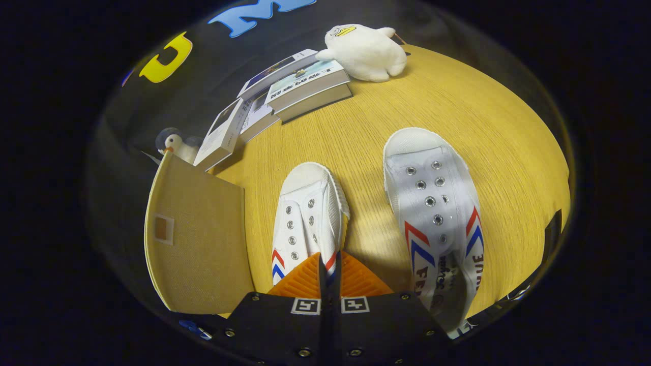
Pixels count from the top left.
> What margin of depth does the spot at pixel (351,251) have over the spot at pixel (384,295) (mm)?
113
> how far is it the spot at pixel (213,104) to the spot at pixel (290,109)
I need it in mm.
558
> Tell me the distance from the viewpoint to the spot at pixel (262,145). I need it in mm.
338
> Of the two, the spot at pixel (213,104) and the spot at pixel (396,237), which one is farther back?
spot at pixel (213,104)
